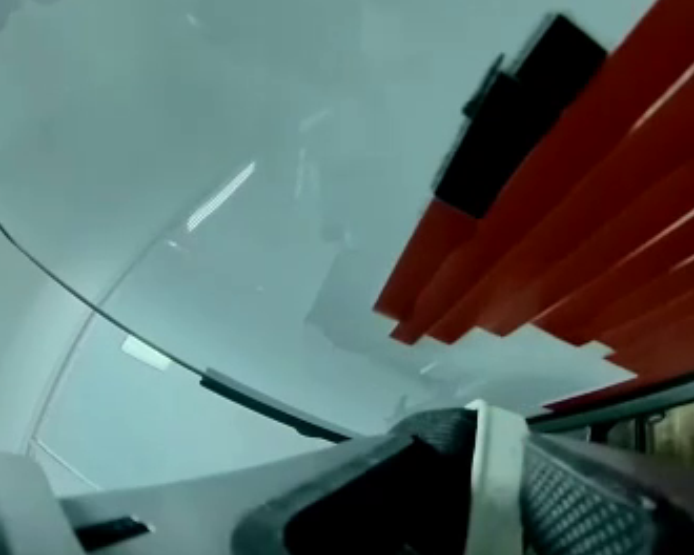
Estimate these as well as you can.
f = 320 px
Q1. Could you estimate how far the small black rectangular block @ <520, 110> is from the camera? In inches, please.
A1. Maybe 1.3 inches.

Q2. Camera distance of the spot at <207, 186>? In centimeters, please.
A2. Around 7.9 centimeters.

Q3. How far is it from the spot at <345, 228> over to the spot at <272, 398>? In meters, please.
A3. Around 0.421 meters.

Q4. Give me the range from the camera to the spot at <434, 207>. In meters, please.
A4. It's 0.054 meters away.

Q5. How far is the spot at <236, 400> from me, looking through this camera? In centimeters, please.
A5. 46.5 centimeters from the camera.

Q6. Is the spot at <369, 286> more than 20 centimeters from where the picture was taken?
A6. no

